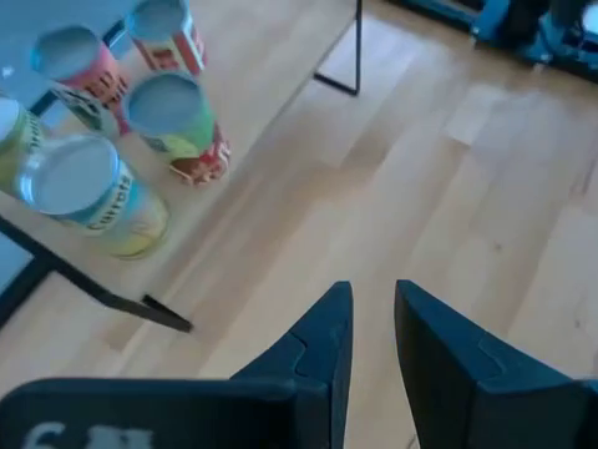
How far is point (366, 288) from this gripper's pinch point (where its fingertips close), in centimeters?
38.6

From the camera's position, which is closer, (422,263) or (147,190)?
(147,190)

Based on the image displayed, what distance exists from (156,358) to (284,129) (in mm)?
344

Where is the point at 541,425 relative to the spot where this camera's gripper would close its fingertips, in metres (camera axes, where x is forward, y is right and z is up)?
(-0.068, 0.006, -0.001)

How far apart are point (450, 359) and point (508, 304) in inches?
18.04

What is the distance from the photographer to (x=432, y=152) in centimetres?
54.6

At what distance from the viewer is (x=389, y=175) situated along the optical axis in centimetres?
54.0

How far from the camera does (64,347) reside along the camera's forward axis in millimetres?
500

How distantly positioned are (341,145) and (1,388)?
0.51m

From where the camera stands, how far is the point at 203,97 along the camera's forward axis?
332 mm

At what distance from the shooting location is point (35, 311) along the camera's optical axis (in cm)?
52.1

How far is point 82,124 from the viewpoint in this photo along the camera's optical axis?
1.424ft

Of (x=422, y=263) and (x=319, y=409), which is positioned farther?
(x=422, y=263)

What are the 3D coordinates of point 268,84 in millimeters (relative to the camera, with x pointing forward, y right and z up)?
(431, -31, 148)

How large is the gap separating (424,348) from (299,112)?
1.807ft

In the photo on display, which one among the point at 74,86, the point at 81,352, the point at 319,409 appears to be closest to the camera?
the point at 319,409

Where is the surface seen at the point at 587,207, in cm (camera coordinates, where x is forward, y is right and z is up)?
(49.1, 37.4, 2.2)

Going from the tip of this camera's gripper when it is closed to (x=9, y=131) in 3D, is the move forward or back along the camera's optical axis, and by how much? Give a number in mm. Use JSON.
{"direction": "forward", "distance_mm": 211}

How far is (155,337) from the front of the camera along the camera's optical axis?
492 millimetres

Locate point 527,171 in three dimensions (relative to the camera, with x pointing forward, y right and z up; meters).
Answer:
(0.519, 0.309, 0.072)

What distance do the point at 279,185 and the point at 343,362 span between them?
1.595 feet

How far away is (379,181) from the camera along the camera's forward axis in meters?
0.54

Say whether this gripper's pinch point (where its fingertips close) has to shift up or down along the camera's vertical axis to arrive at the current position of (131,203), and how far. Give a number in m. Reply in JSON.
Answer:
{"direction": "up", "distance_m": 0.036}

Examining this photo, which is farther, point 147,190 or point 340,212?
point 340,212

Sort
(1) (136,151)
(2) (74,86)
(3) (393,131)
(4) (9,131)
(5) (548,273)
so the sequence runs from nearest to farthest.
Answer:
(4) (9,131) → (2) (74,86) → (1) (136,151) → (5) (548,273) → (3) (393,131)

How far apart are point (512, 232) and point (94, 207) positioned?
459mm

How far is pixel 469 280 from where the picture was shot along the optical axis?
47.4 centimetres
